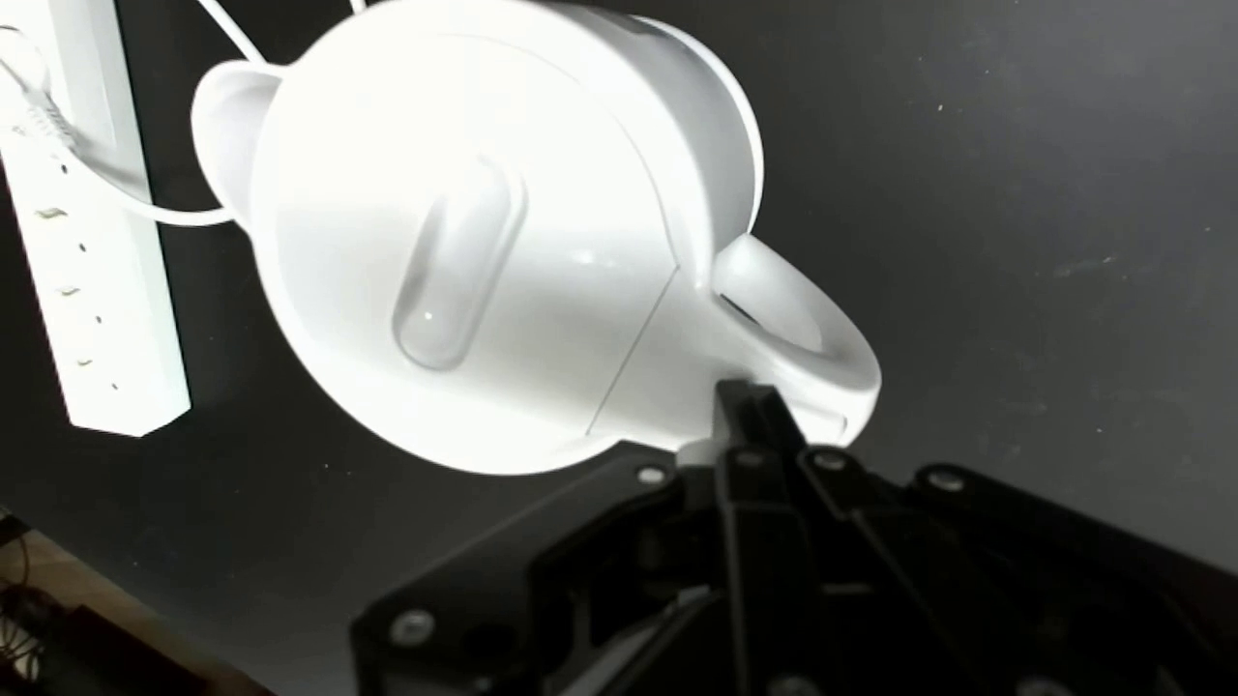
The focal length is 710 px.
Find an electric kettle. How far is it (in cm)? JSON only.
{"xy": [487, 172], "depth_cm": 17.0}
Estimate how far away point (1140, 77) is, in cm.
28.2
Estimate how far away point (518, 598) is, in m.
0.091
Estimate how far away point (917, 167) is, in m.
0.311
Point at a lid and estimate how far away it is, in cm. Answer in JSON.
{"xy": [466, 262], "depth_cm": 17.6}
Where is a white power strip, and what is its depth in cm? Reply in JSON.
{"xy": [92, 245], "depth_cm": 39.0}
